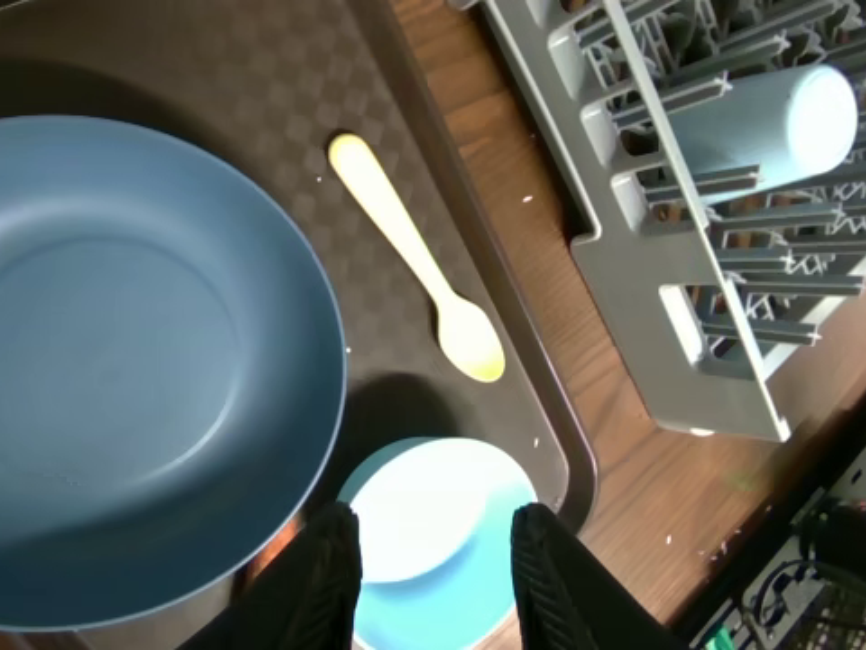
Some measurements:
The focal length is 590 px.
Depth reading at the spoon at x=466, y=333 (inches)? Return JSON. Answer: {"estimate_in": 13.6}
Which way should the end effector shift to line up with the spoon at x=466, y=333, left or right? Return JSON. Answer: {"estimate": "right"}
